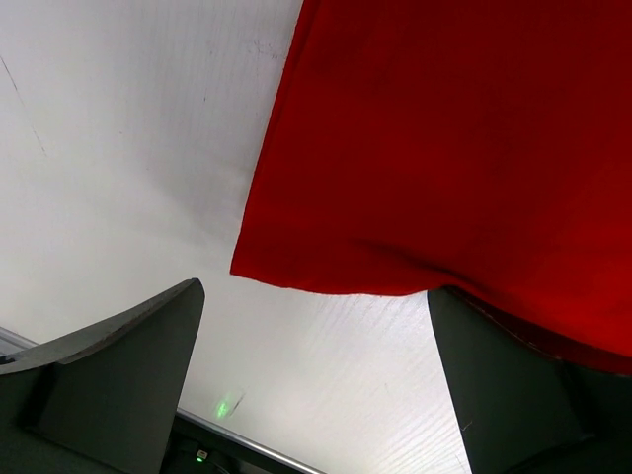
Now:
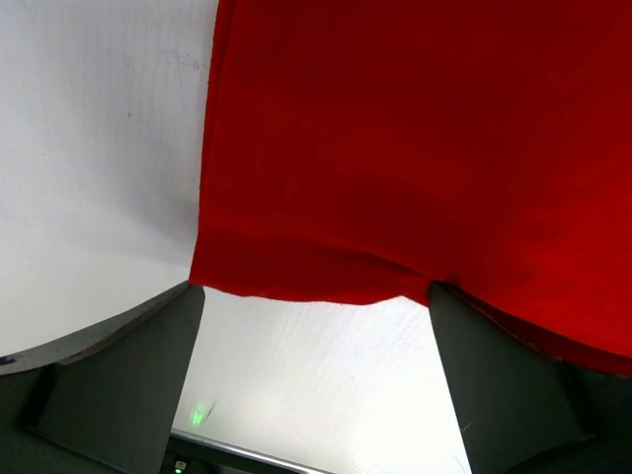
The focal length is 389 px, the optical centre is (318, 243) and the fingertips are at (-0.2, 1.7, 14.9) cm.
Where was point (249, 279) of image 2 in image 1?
[286, 270]
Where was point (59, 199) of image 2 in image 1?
[125, 177]
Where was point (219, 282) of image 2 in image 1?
[258, 272]
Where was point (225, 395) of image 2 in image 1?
[254, 388]
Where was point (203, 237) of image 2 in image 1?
[248, 225]
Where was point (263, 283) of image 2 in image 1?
[298, 274]
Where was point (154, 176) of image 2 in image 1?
[215, 160]
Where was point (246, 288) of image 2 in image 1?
[282, 279]
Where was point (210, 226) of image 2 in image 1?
[257, 214]
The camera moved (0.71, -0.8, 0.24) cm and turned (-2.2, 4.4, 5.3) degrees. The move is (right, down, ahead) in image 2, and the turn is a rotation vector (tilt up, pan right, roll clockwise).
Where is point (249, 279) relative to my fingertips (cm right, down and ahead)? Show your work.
Match in image 1: (286, 270)
Lens distortion: small
With the camera's turn undone = (286, 270) rotated by (2.2, -4.4, -5.3) degrees = (258, 259)
Parallax in y = 259 - 279 = -20 px
Pixels from centre = 259 - 243 = 16 px
Depth = (focal length * move down - pixels from centre * move ahead) / parallax = (389 * (-0.8) - 16 * 0.24) / (-20) = (-311.2 - 3.84) / (-20) = -315.04 / (-20) = 15.8 cm
Right of the camera = (x - centre x) * depth / focal length = (249 - 318) * 15.8 / 389 = -2.8 cm
Down from the camera = (y - centre y) * depth / focal length = (279 - 243) * 15.8 / 389 = 1.5 cm
Offset = (right, down, depth) - fingertips = (-2.8, 1.5, 15.8) - (-0.2, 1.7, 14.9) = (-2.6, -0.2, 0.9) cm
Would the fingertips close on that exact spot? maybe
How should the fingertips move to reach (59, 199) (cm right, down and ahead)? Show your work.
Match in image 1: (125, 177)
Lens distortion: small
With the camera's turn undone = (125, 177) rotated by (2.2, -4.4, -5.3) degrees = (78, 179)
Parallax in y = 179 - 199 = -20 px
Pixels from centre = 179 - 243 = -64 px
Depth = (focal length * move down - pixels from centre * move ahead) / parallax = (389 * (-0.8) - (-64) * 0.24) / (-20) = (-311.2 - (-15.36)) / (-20) = -295.84 / (-20) = 14.8 cm
Right of the camera = (x - centre x) * depth / focal length = (59 - 318) * 14.8 / 389 = -9.9 cm
Down from the camera = (y - centre y) * depth / focal length = (199 - 243) * 14.8 / 389 = -1.7 cm
Offset = (right, down, depth) - fingertips = (-9.9, -1.7, 14.8) - (-0.2, 1.7, 14.9) = (-9.7, -3.4, -0.1) cm
Would the fingertips close on that exact spot? no
